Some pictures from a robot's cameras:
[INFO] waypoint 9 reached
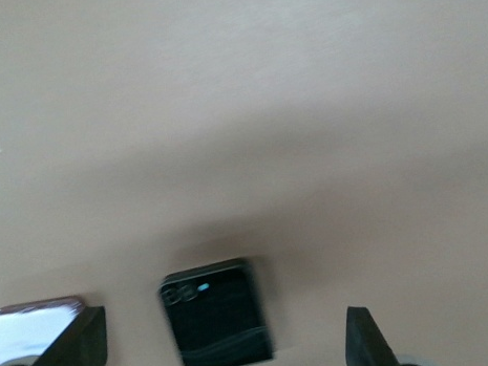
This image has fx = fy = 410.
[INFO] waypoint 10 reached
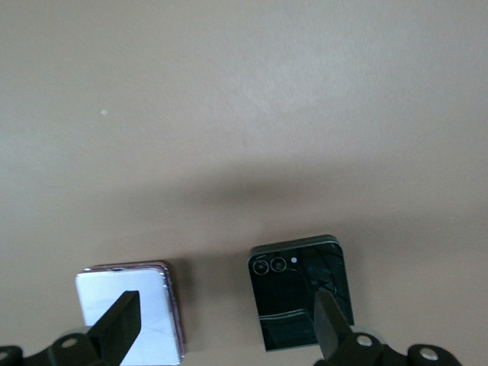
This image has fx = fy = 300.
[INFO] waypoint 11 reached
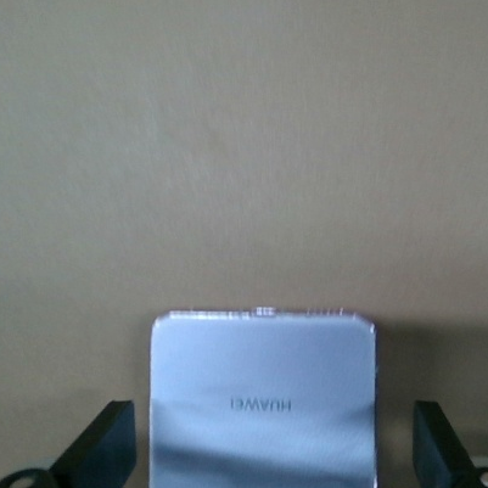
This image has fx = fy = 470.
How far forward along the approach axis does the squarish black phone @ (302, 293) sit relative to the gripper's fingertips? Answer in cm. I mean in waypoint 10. 5.4
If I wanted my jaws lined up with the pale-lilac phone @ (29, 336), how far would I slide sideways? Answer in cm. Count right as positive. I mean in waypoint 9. -15.8
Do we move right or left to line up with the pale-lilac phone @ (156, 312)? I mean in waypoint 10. left
